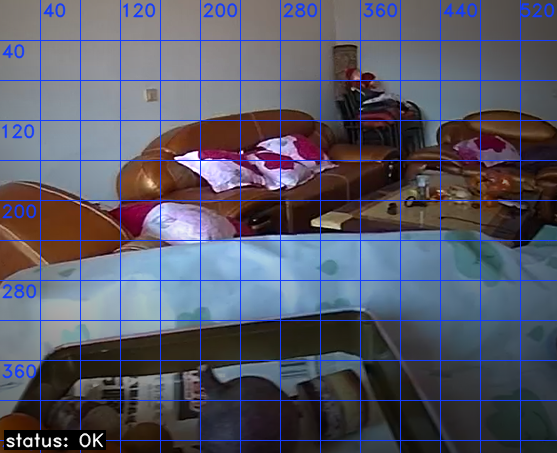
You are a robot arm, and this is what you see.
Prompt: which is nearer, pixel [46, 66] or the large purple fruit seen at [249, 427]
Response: The large purple fruit seen at [249, 427] is nearer the lens.

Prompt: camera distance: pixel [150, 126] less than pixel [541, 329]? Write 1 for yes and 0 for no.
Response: 0

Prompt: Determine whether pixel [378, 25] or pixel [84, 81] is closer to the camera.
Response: Going with pixel [84, 81].

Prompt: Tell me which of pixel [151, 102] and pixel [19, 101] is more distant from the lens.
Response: Pixel [151, 102] is more distant.

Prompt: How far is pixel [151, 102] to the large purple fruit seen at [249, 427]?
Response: Around 2.91 m.

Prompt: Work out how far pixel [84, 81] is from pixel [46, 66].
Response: approx 0.28 m

